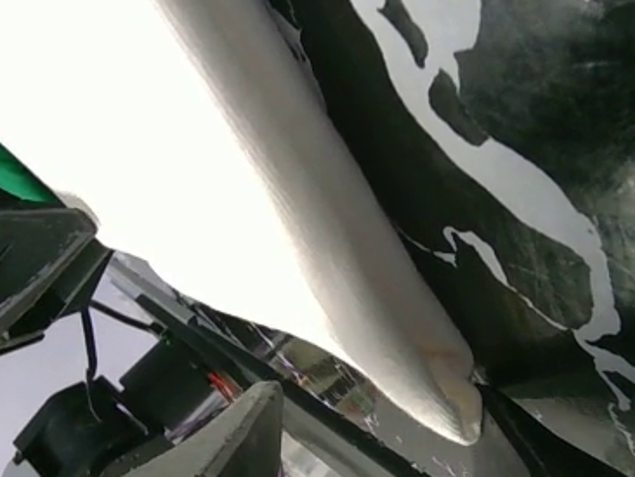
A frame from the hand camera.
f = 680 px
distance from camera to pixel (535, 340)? Pixel (535, 340) sits about 109 millimeters away.
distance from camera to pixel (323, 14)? Pixel (323, 14) sits about 90 millimeters away.
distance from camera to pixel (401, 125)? Pixel (401, 125) sits about 94 millimeters away.
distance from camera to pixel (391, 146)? Pixel (391, 146) sits about 101 millimeters away.
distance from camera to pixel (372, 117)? Pixel (372, 117) sits about 99 millimeters away.
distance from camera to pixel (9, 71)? Pixel (9, 71) sits about 198 millimeters away.
